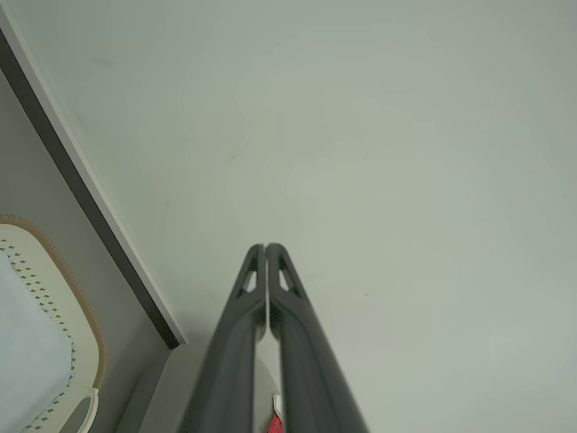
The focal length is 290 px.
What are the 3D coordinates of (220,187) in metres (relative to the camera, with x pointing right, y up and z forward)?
(-0.139, 0.060, 0.599)

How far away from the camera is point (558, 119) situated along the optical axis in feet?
1.77

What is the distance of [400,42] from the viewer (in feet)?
1.59

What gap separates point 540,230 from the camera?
64.5 centimetres

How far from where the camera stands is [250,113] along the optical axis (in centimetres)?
53.1

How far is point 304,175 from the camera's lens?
0.59 metres

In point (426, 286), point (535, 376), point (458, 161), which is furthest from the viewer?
point (535, 376)

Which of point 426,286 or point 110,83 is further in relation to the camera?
point 426,286

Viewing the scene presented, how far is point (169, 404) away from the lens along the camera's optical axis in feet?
1.91

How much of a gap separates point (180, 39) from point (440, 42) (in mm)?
414

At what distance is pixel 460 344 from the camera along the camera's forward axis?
0.81 metres

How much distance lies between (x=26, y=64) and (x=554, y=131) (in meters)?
0.94

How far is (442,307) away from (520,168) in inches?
14.25

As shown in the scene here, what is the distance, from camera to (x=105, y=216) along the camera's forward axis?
61.8 centimetres

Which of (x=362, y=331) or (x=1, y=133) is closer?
(x=1, y=133)

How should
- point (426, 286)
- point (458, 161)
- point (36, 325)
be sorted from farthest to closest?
point (426, 286)
point (458, 161)
point (36, 325)

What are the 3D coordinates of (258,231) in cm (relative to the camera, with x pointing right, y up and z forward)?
(-6.7, -3.5, 65.2)

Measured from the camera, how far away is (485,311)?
2.479 feet

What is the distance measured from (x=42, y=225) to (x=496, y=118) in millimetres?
845

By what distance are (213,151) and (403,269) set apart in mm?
498

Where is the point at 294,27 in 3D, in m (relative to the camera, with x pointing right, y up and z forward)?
(0.009, 0.294, 0.469)

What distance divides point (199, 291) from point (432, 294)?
1.896ft

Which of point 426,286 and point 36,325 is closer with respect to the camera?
point 36,325
